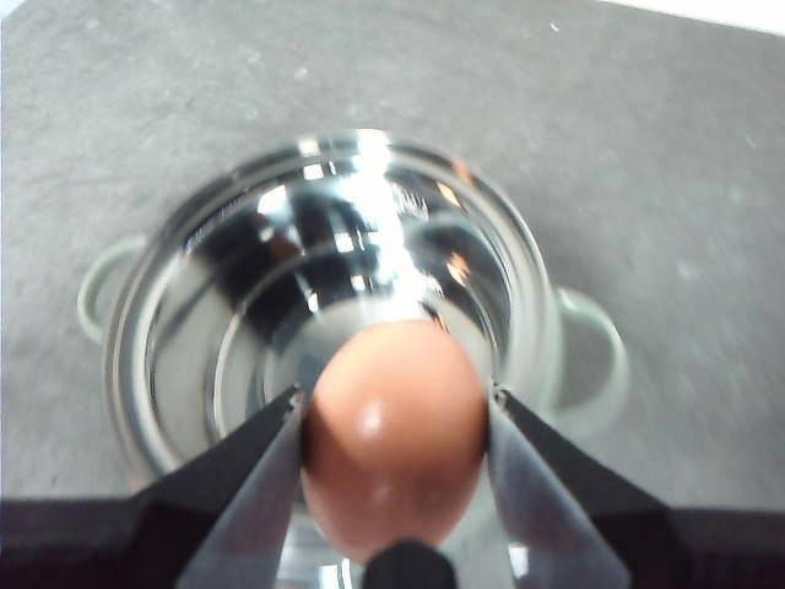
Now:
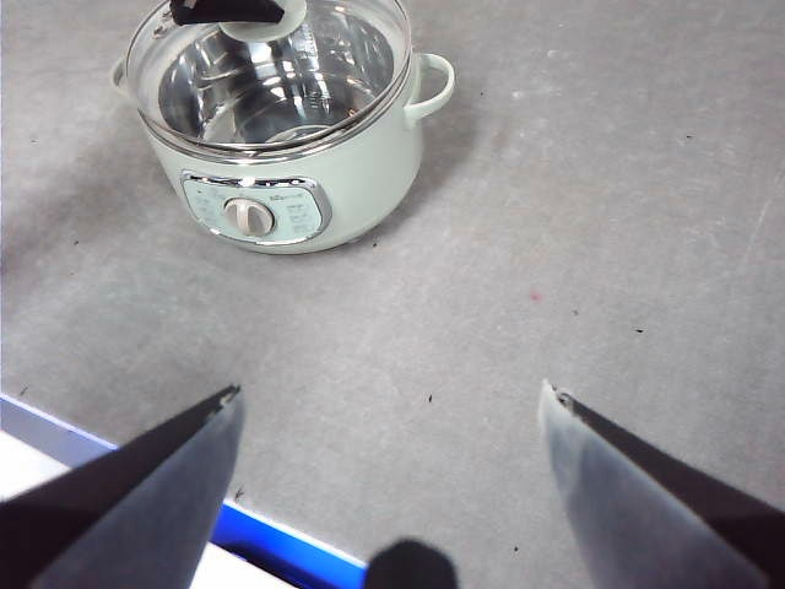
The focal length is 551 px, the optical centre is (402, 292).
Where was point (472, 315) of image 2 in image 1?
out of view
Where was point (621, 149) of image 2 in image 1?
out of view
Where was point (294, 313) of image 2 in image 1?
out of view
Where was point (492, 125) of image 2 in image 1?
[651, 322]
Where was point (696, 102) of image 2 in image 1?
out of view
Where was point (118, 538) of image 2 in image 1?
on the gripper
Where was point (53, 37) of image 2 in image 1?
[58, 125]
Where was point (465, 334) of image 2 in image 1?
out of view
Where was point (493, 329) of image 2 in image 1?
out of view
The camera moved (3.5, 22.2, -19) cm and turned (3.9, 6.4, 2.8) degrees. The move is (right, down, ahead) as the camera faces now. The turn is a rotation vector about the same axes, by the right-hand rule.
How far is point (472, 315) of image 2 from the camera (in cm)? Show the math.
Same point in image 1: out of view, so can't triangulate
Estimated depth ≈ 48.3 cm
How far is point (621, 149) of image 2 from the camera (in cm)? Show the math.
Same point in image 1: out of view, so can't triangulate
Estimated depth ≈ 57.1 cm
